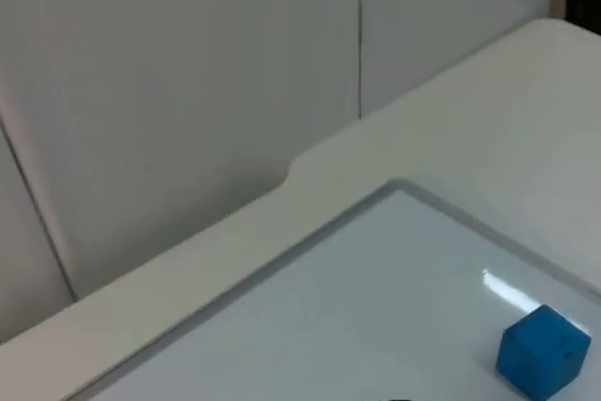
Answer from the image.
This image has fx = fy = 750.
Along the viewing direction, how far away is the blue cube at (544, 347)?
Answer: 23.1 in
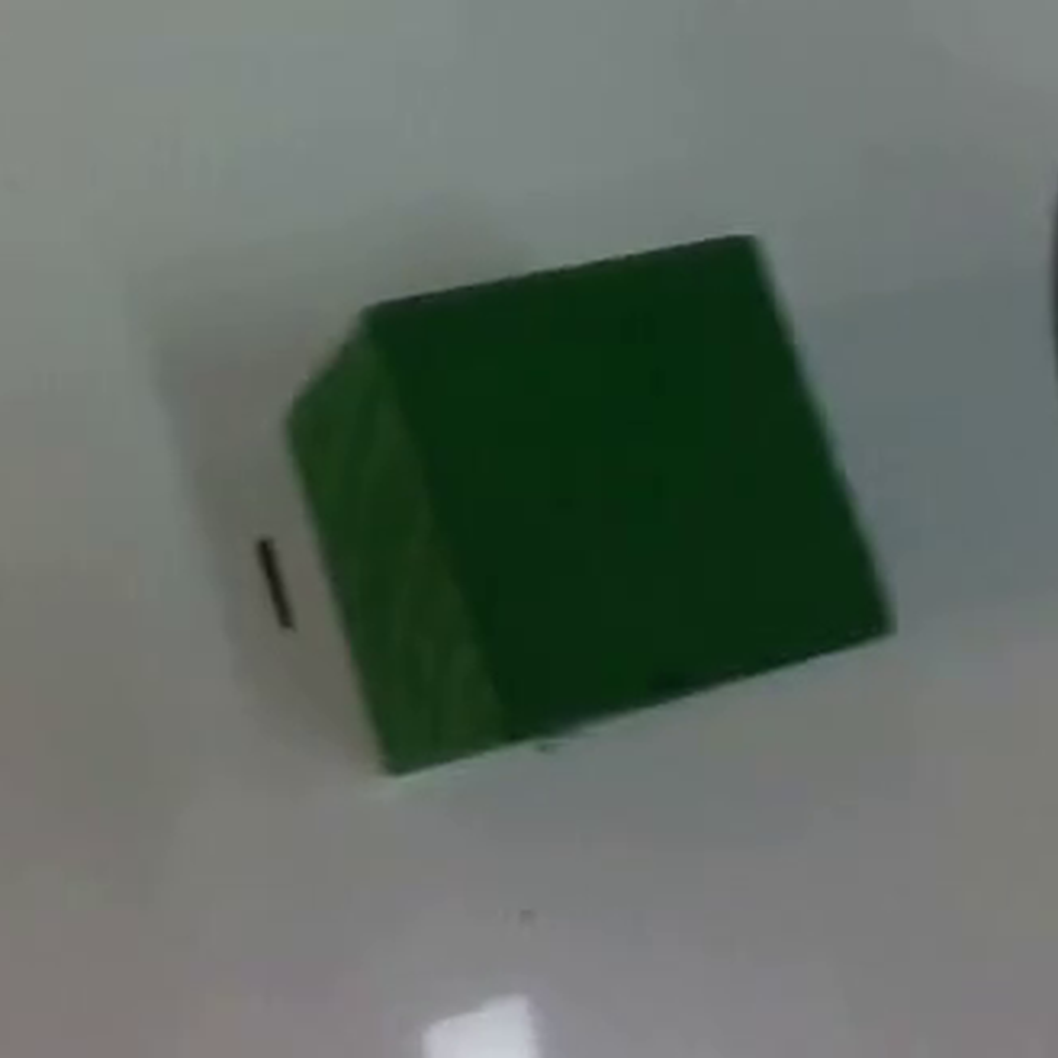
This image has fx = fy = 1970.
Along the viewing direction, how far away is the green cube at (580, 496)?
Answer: 8.4 in
